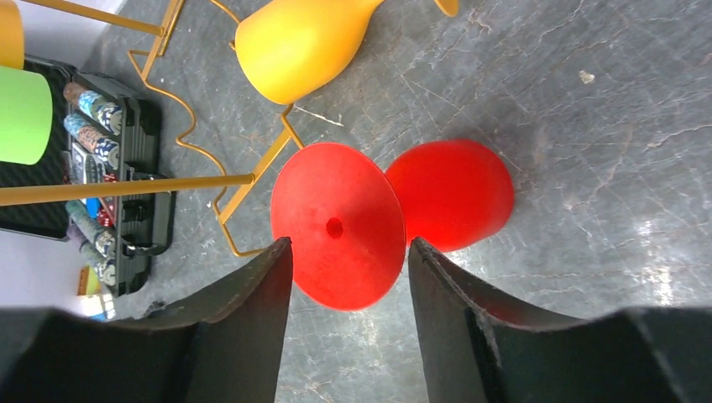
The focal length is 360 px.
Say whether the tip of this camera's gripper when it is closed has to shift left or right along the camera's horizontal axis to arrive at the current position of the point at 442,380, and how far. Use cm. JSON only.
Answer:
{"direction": "right", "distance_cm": 2.5}

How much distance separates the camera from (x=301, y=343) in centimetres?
43.0

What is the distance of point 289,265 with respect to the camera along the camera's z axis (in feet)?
0.454

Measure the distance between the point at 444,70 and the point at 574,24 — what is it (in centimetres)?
9.0

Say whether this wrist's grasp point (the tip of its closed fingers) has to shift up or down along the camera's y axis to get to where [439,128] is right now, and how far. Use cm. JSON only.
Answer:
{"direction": "up", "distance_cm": 7.8}

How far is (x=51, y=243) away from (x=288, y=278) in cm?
95.4

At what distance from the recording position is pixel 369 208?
148 millimetres

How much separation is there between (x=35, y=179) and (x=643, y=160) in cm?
89.7

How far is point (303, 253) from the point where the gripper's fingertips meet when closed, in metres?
0.033

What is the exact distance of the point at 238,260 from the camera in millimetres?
481

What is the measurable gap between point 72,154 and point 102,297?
35.2 cm

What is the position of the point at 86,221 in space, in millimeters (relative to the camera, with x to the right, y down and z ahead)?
(-452, 31, 608)

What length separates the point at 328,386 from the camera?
16.24 inches

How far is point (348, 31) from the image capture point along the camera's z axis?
0.918 feet

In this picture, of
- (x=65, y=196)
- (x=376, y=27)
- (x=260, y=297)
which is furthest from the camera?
(x=376, y=27)

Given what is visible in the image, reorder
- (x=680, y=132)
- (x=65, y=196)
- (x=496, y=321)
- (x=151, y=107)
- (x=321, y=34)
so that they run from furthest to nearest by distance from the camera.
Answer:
1. (x=151, y=107)
2. (x=321, y=34)
3. (x=65, y=196)
4. (x=680, y=132)
5. (x=496, y=321)

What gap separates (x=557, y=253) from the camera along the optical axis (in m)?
0.258

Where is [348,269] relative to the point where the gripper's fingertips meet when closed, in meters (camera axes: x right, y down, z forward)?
(-0.001, 0.012, 0.009)

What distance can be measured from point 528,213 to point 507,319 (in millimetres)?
221

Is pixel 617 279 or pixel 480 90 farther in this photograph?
pixel 480 90

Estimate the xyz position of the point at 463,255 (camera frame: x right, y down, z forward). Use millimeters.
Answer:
(91, 44, 299)

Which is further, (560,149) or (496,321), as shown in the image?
(560,149)

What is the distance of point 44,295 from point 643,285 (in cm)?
103.9

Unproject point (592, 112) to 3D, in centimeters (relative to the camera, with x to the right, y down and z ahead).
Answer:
(15.6, -5.9, 23.5)

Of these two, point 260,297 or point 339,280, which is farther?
point 339,280

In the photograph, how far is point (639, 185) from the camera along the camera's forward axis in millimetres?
226

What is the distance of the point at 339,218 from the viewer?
157 mm
